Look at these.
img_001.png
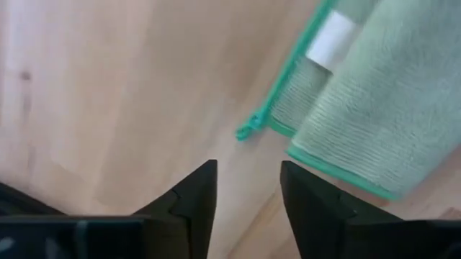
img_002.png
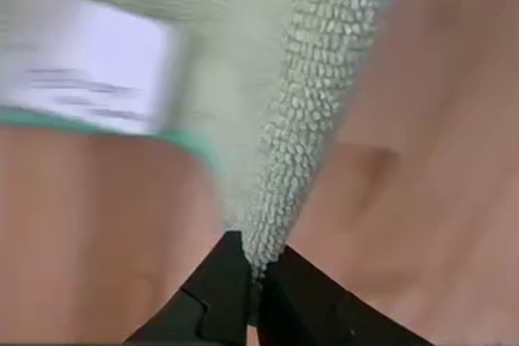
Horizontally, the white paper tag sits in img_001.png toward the right.
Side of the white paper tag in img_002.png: left.
